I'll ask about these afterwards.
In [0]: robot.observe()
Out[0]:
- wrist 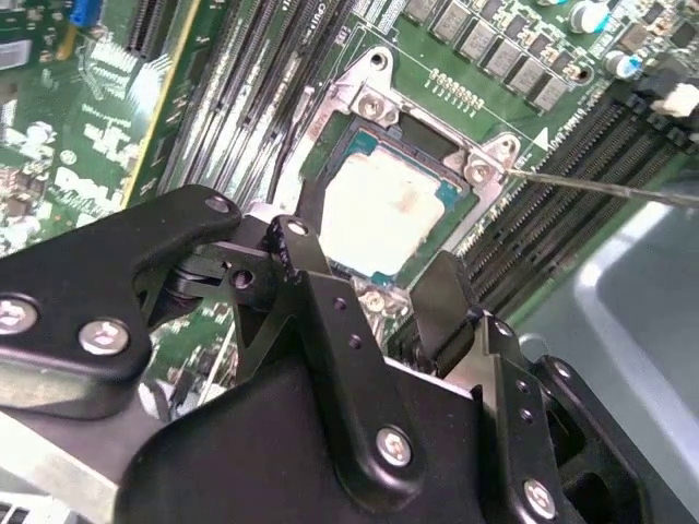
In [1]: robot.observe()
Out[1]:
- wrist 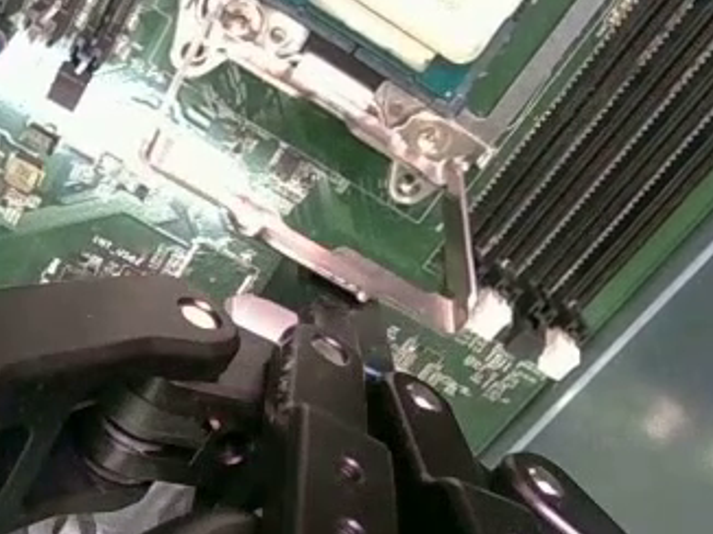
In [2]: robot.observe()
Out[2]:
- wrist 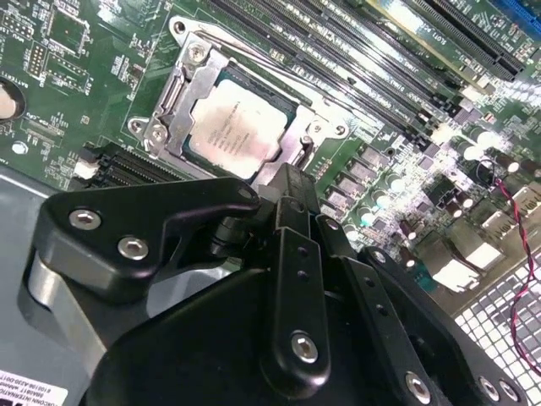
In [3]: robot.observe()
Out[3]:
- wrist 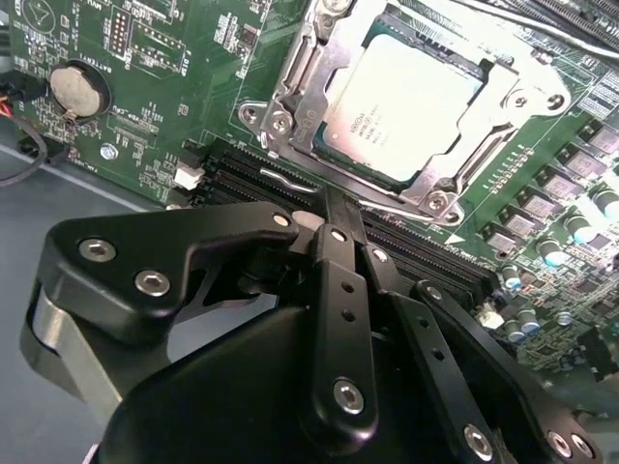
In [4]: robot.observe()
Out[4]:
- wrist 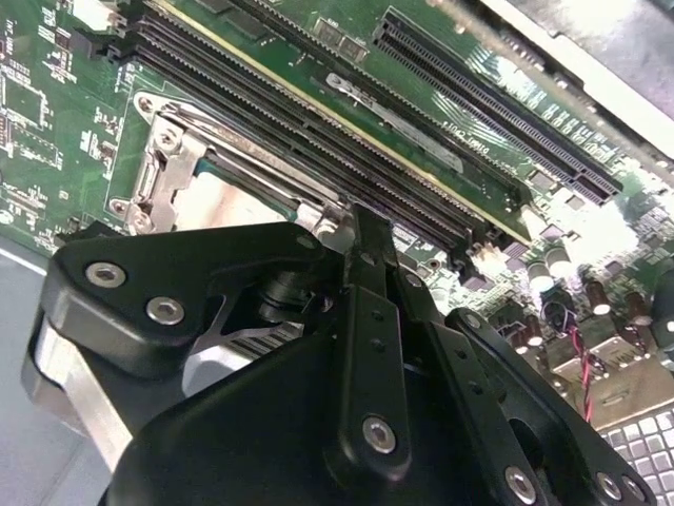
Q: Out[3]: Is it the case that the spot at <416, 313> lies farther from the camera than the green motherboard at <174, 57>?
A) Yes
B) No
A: B
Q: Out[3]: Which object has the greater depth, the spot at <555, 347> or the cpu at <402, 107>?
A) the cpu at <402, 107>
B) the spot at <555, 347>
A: B
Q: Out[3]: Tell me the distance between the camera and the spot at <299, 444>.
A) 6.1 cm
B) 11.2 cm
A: A
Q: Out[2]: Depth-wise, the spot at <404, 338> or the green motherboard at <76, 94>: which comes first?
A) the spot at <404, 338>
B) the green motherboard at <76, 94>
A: A
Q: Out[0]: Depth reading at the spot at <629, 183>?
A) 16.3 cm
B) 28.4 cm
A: A
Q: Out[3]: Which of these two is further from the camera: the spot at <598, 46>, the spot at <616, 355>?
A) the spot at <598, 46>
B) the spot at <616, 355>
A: B
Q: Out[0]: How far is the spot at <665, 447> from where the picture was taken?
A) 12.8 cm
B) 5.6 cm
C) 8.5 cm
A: A
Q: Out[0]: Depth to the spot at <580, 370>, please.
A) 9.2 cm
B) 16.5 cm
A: B
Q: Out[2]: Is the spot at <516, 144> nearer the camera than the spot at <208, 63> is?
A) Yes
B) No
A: B
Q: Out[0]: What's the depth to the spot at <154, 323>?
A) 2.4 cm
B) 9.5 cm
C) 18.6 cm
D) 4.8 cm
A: B
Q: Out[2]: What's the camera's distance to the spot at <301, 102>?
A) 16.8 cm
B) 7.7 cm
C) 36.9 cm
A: A
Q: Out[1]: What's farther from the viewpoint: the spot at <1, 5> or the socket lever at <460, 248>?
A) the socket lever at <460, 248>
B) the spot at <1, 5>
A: A
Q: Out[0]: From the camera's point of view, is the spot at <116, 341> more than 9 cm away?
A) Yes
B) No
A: B
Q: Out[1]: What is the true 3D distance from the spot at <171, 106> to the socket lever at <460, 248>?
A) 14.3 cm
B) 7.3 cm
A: B
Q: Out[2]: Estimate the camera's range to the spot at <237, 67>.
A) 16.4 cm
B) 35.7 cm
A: A
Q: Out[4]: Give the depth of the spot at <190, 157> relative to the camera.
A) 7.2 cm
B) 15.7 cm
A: B
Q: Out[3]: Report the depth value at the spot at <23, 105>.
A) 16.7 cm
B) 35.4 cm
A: A
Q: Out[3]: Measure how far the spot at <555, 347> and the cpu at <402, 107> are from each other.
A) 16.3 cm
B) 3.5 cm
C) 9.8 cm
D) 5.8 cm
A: A
